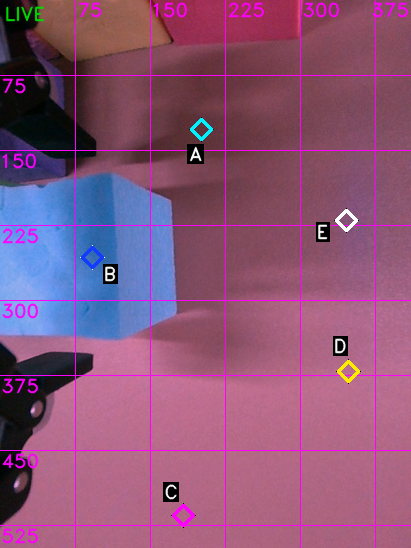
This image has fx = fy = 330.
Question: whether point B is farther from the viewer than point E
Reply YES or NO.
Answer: NO.

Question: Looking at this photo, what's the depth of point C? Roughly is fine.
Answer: Roughly 18cm.

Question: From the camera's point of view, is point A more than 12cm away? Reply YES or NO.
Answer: YES.

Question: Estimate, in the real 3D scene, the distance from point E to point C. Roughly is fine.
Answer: Somewhere around 17cm.

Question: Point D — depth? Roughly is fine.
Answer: That's 15cm.

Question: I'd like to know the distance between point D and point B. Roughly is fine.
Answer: ~12cm

